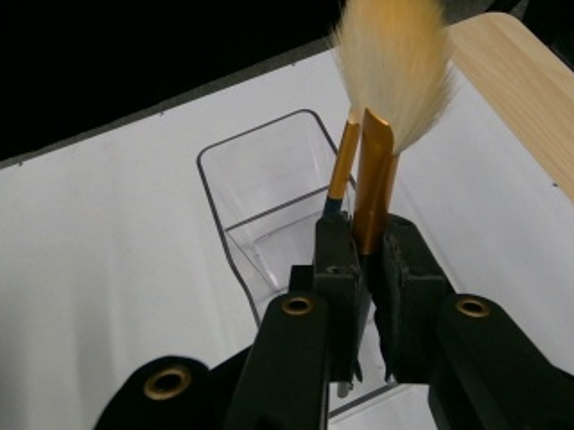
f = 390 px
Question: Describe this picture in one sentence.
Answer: A black gripper holds brushes with gold-coloured ferrules, one with full pale bristles, above a clear plastic container on a white surface.

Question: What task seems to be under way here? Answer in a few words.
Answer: Moving brushes with a gripper

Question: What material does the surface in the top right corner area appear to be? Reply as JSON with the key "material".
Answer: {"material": "light wood"}

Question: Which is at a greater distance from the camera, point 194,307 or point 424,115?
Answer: point 194,307

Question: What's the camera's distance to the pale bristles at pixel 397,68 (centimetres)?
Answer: 7.8

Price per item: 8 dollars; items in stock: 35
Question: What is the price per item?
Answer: The price per item is 8 dollars.

